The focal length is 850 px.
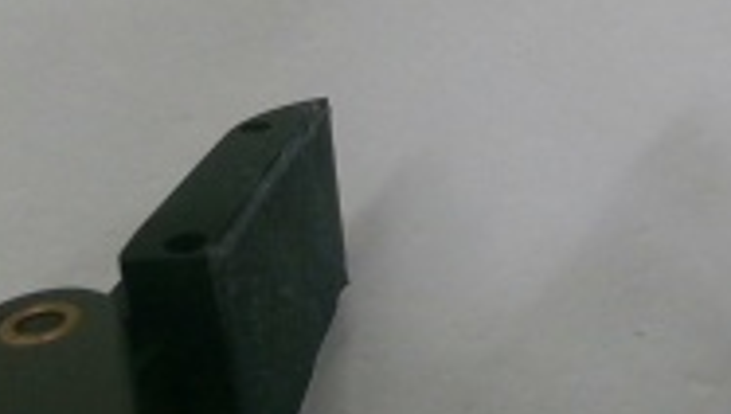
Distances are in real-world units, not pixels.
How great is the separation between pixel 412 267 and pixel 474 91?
2.9 cm

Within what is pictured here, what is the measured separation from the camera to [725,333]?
0.108 m

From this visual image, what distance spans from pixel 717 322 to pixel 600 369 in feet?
0.058

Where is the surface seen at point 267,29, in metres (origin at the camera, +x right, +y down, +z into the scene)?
(-0.014, -0.027, 0.133)

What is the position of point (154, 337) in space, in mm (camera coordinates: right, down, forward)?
(-17, 11, 74)

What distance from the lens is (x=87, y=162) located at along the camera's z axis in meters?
0.126

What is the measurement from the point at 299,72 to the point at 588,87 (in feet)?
0.142

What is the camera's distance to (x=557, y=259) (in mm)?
115

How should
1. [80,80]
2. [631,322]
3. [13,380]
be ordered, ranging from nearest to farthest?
1. [13,380]
2. [631,322]
3. [80,80]

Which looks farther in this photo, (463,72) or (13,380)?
(463,72)

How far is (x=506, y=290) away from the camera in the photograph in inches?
4.46

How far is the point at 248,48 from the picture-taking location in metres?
0.132

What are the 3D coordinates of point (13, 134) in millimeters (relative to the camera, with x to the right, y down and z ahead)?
(-48, -10, 128)

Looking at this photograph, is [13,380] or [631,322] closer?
[13,380]

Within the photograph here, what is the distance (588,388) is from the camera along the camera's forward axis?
0.351ft

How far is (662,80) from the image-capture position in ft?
0.410

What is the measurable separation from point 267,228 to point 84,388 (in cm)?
2.2

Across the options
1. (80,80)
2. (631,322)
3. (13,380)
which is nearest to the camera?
(13,380)

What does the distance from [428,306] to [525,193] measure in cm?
2.2

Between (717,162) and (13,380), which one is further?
(717,162)

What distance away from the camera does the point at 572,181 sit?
0.119 m

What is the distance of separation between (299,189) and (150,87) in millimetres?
49

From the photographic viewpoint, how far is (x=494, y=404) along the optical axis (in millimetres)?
107
